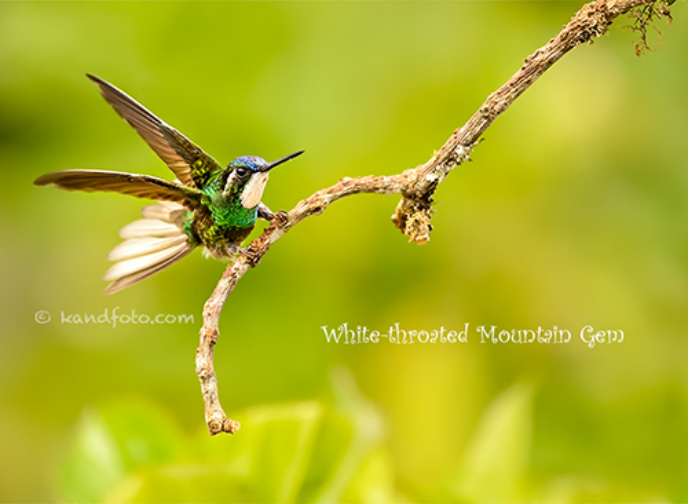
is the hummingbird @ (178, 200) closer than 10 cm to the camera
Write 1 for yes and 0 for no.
0
